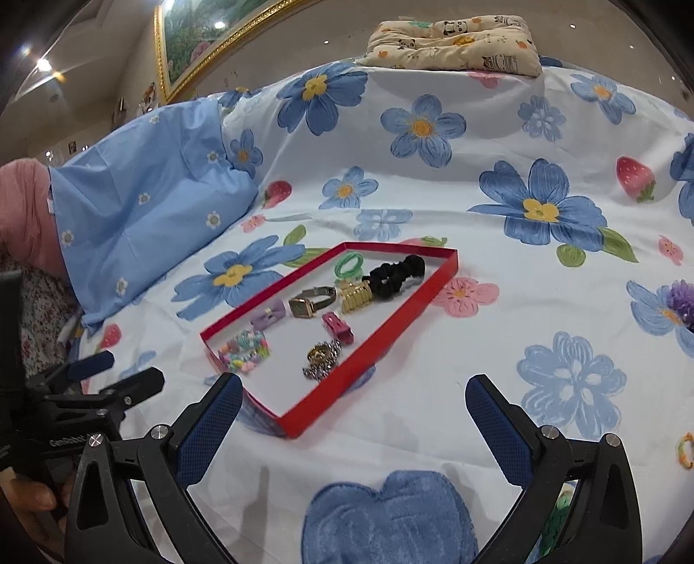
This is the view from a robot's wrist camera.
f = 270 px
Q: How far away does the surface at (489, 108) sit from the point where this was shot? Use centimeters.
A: The camera is 39.9 cm from the surface at (489, 108).
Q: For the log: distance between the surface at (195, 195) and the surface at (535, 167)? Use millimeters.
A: 870 mm or so.
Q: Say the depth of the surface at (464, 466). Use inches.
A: Its depth is about 5.0 in.
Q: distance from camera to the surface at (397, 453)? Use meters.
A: Roughly 0.150 m from the viewpoint.
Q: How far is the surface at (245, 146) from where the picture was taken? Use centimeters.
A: About 70.5 cm from the camera.
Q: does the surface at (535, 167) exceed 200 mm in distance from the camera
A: yes
